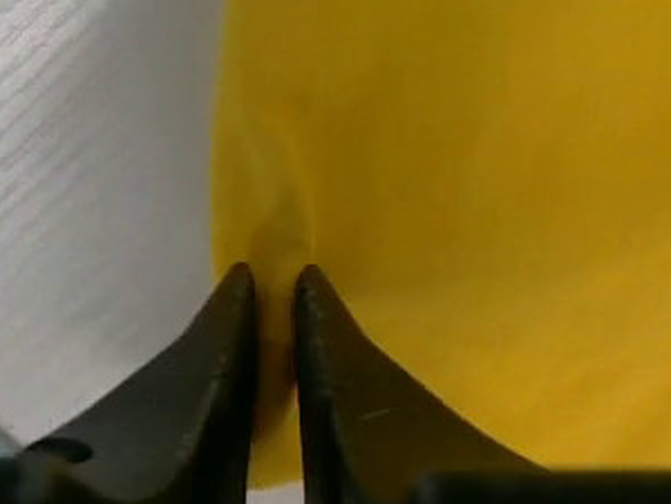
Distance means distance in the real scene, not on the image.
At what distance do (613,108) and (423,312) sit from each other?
0.047m

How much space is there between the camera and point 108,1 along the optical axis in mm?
139

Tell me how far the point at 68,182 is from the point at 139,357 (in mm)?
34

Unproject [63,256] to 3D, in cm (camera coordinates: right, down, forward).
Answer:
(-4.7, 0.0, 14.9)

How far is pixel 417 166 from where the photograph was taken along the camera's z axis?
150mm

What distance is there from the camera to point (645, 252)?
160mm

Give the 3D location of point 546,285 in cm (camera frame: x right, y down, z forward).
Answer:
(3.8, 0.5, 16.0)

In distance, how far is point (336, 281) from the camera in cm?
15.4

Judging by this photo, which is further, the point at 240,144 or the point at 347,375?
the point at 240,144

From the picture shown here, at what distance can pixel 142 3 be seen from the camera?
14.0 cm

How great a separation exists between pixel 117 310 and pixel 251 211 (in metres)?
0.030

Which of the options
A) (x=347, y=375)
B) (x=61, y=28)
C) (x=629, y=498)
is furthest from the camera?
(x=61, y=28)

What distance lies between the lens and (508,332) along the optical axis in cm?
16.1

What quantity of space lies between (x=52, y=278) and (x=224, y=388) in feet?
0.203

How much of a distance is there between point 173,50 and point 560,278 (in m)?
0.079

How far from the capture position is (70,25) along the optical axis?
0.139 meters

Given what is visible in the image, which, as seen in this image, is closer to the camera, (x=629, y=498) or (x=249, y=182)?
(x=629, y=498)

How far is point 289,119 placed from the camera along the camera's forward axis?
0.477 ft

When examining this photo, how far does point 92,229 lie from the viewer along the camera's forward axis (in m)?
0.148

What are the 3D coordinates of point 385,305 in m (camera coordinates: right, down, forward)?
(0.009, 0.009, 0.157)

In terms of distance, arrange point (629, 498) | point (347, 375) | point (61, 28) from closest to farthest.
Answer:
1. point (629, 498)
2. point (347, 375)
3. point (61, 28)
